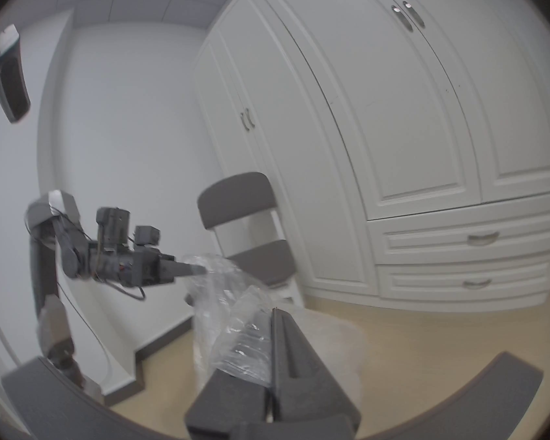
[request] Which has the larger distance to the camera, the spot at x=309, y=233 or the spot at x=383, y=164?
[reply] The more distant is the spot at x=309, y=233.
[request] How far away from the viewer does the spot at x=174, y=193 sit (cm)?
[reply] About 99.9 cm from the camera.
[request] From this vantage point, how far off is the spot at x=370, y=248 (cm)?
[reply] 61.3 cm.
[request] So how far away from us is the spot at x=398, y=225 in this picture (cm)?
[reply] Somewhere near 50.5 cm.
